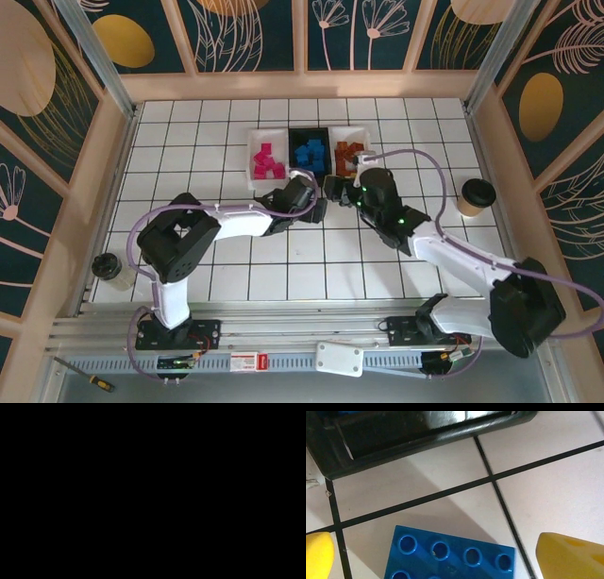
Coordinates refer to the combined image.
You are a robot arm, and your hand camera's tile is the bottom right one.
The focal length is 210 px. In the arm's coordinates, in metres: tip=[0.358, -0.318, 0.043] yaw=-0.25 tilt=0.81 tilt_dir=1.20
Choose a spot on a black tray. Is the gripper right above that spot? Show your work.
Black tray: pixel (422, 416)
Where the gripper would land: (431, 543)
Offset right in the image ~ -0.008 m
Offset up in the image ~ 0.058 m
Image right, in the arm's axes = (cos(yaw), sin(yaw)) = (cos(-0.25), sin(-0.25)) = (0.969, -0.247)
Image up, in the arm's axes = (-sin(yaw), cos(yaw)) = (0.247, 0.969)
Move = offset right * image right + offset up * image up = -0.008 * (0.969, -0.247) + 0.058 * (0.247, 0.969) = (0.007, 0.058) m
Goal = tip + move = (0.358, -0.318) + (0.007, 0.058) = (0.365, -0.260) m
Length of the move = sqrt(0.007**2 + 0.058**2) = 0.058 m
Lined up (within 0.02 m)? 0.058 >= 0.02, so no
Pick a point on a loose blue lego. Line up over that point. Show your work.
Loose blue lego: pixel (448, 562)
Where the gripper would land: (431, 543)
Offset right in the image ~ 0.008 m
Offset up in the image ~ -0.008 m
Image right, in the arm's axes = (cos(yaw), sin(yaw)) = (cos(-0.25), sin(-0.25)) = (0.969, -0.247)
Image up, in the arm's axes = (-sin(yaw), cos(yaw)) = (0.247, 0.969)
Move = offset right * image right + offset up * image up = 0.008 * (0.969, -0.247) + (-0.008) * (0.247, 0.969) = (0.006, -0.010) m
Goal = tip + move = (0.358, -0.318) + (0.006, -0.010) = (0.364, -0.328) m
Length of the move = sqrt(0.006**2 + (-0.010)**2) = 0.012 m
Lined up to begin with (within 0.02 m)? 0.012 < 0.02, so yes
